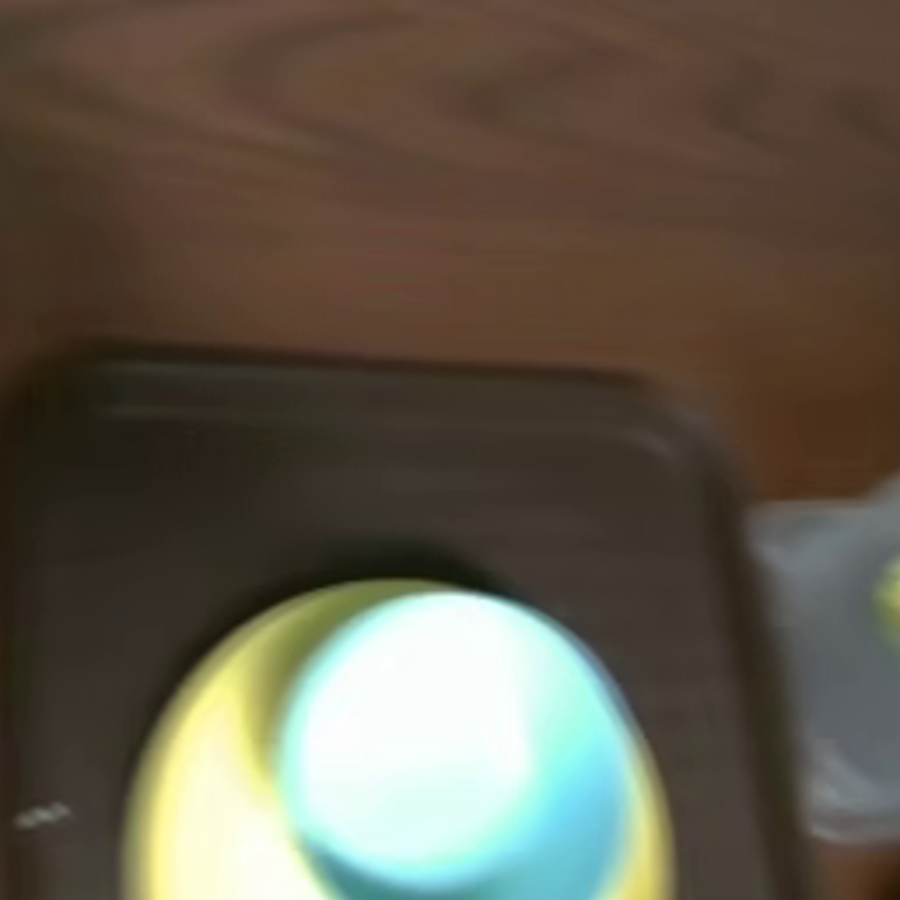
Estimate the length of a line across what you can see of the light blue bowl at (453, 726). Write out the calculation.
Actual size ≈ 11.5 cm
Opposite edges: (326, 883), (595, 663)
Size in pixels = √((595 - 326)² + (883 - 663)²) = 348 px
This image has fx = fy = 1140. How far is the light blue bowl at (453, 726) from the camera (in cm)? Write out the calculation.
Depth = focal length × actual size / size in pixels = 1140 × 11.5 / 348 = 37.7 cm
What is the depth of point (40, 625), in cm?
36.8
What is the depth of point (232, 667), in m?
0.376
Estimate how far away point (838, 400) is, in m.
0.524
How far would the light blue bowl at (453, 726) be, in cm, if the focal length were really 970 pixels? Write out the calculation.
Depth = focal length × actual size / size in pixels = 970 × 11.5 / 348 = 32.1 cm
